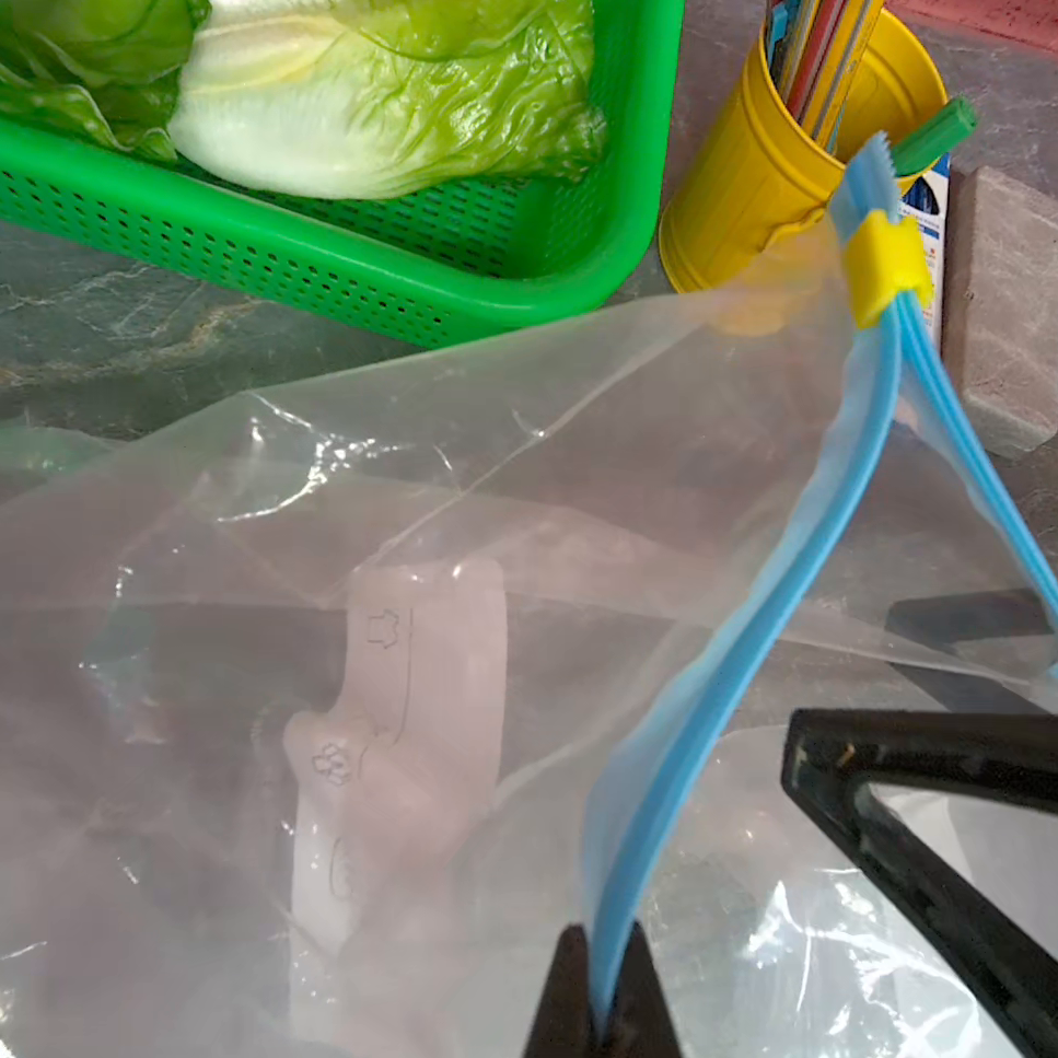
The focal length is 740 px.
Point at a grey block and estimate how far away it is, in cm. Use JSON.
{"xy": [1006, 243], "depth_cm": 43.4}
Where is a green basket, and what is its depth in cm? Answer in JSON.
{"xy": [466, 285], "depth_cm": 24.8}
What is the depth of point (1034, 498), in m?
0.43
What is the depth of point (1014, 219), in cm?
44.3
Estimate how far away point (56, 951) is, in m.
0.24
